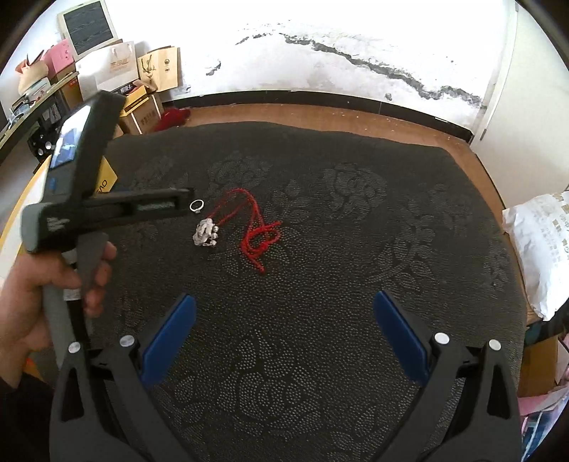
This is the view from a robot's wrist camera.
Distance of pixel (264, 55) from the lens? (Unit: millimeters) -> 1059 mm
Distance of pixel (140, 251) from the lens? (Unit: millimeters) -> 229 mm
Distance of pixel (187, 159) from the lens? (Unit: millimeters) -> 322 mm
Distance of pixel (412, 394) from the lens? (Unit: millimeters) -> 135 mm
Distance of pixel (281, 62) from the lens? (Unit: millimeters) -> 1092 mm
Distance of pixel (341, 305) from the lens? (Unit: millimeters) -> 192 mm
